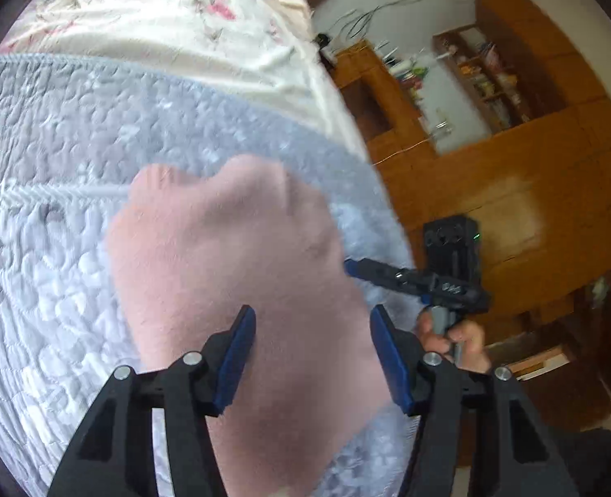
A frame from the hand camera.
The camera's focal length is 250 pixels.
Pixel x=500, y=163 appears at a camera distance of 1136 mm.
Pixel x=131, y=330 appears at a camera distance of 112 mm.
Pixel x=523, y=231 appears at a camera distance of 1090 mm.
